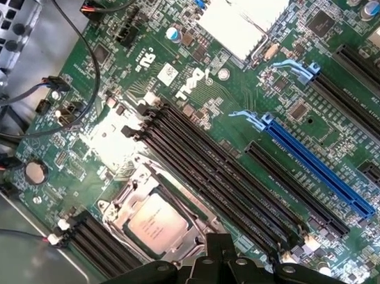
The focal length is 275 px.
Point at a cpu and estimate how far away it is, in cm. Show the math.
Pixel: (157, 222)
Opposite edges: (139, 210), (175, 242)
Apparent span = sqrt((175 - 139)**2 + (242 - 210)**2) = 48 px
Real span ~ 4.0 cm
Depth = focal length * real span / apparent span = 275 * 4.0 / 48 = 22.9 cm
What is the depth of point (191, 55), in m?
0.194
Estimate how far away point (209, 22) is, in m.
0.176
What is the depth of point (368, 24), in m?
0.164
